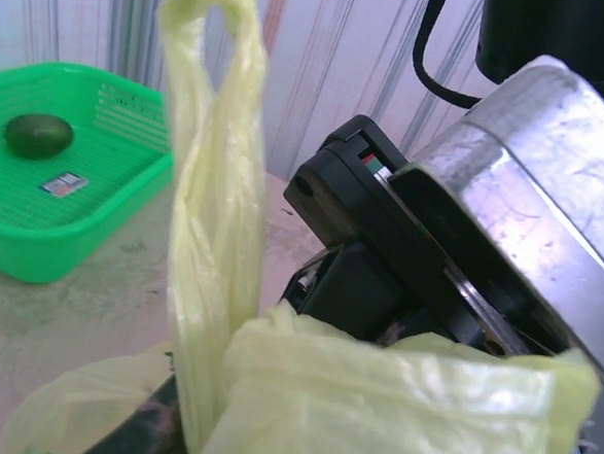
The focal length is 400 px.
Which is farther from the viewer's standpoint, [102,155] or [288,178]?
[288,178]

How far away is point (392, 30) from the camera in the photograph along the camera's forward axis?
2.072 ft

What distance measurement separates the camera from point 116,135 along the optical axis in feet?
2.09

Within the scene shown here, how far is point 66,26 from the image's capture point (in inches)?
24.43

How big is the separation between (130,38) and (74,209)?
0.42m

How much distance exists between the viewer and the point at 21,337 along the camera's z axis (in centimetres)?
34.7

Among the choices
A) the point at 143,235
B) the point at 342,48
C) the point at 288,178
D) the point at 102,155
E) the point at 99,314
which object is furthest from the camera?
the point at 288,178

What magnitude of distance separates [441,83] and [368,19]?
0.513 ft

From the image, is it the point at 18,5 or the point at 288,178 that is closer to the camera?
the point at 18,5

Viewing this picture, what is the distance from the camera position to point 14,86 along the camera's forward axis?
1.697 ft

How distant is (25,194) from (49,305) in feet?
0.59

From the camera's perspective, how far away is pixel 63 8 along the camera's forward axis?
0.60m

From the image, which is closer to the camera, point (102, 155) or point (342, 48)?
point (102, 155)

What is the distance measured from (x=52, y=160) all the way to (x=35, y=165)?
0.03m

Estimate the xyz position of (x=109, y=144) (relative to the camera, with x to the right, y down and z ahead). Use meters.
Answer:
(-0.306, -0.131, 0.625)

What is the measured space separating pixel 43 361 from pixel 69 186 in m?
0.26

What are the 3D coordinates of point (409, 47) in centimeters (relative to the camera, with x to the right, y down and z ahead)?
(17.0, -28.5, 63.4)

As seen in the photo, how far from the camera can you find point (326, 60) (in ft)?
2.23

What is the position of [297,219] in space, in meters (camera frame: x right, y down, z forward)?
(-0.007, -0.012, 0.646)

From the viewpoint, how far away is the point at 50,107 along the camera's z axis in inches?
23.13

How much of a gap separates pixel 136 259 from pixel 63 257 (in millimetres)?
94

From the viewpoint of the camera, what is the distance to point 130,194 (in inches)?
15.89

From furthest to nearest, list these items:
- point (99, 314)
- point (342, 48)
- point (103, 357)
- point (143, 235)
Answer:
point (342, 48)
point (143, 235)
point (99, 314)
point (103, 357)
